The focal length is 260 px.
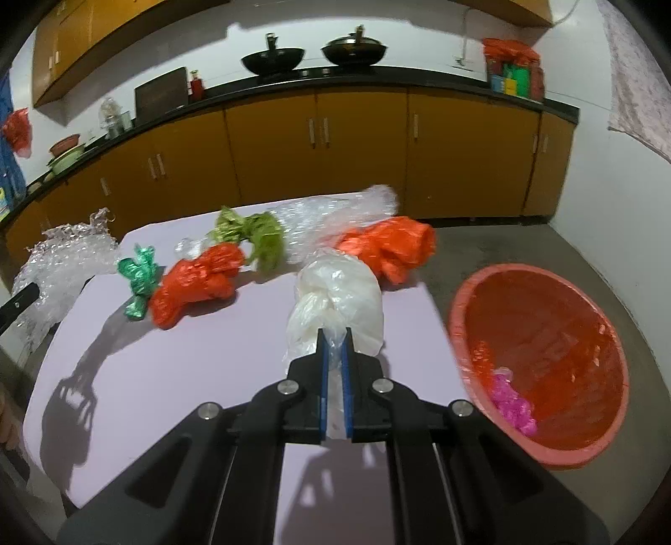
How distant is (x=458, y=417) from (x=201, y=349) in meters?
0.245

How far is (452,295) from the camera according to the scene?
934 millimetres

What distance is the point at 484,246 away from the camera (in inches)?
45.35

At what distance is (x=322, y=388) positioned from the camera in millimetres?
79

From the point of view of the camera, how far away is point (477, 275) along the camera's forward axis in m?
0.287

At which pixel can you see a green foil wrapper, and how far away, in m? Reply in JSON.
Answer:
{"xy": [141, 276], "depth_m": 0.290}

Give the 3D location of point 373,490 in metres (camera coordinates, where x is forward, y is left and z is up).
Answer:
(0.129, -0.027, -0.147)

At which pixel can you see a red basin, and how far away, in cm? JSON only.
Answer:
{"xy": [541, 356], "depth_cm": 31.4}

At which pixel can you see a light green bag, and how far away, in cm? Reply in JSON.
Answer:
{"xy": [256, 232], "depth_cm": 29.5}

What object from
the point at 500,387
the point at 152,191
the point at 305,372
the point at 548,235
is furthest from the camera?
the point at 548,235

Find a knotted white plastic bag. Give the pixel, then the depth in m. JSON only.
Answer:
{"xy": [340, 289], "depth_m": 0.136}

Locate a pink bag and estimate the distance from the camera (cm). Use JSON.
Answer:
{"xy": [514, 404], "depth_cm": 27.1}

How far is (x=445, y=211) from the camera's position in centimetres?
121.7

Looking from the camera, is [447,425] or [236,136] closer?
[447,425]

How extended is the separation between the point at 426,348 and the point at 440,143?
109.2 cm

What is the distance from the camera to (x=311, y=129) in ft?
3.071

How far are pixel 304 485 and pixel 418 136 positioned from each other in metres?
1.187

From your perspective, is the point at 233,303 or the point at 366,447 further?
the point at 233,303

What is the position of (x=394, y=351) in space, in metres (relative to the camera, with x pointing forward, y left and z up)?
(0.215, -0.053, -0.067)

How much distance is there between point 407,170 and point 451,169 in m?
0.228

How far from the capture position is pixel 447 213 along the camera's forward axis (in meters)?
1.226

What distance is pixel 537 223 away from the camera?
130.4 cm
